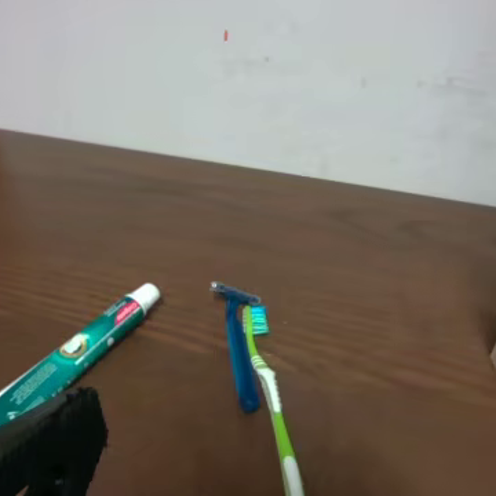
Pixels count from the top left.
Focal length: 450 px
To line the gripper up with the teal toothpaste tube, it needs to move 6 inches left.
Only counting the approach direction, the white cap is forward of the fingertip plane by 9 inches.
Only counting the approach direction, the teal toothpaste tube is forward of the fingertip plane by 6 inches.
Distance from the claw tips to the green toothbrush is estimated at 10 inches.
The left/right gap between the gripper fingers and the white cap measures 5 inches left.
